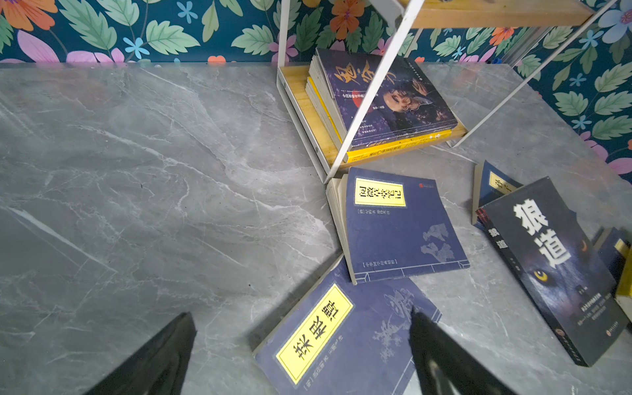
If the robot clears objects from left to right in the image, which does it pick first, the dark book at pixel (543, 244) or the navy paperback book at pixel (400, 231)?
The navy paperback book.
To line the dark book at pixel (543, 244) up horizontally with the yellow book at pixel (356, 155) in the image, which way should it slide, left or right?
Left.
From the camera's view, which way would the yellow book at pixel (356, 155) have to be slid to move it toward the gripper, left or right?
Left.
